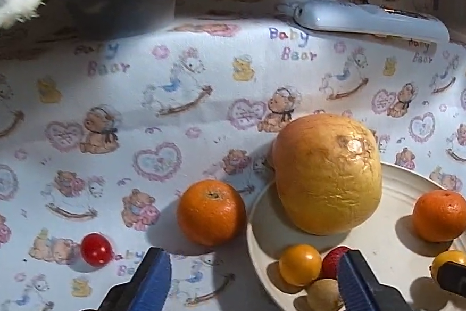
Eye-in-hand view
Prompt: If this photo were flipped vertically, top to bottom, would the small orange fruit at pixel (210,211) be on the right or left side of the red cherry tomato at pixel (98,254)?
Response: right

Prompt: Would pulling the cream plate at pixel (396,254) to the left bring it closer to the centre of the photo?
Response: yes

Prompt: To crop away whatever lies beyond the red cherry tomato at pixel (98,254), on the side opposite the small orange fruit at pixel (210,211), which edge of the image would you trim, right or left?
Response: left

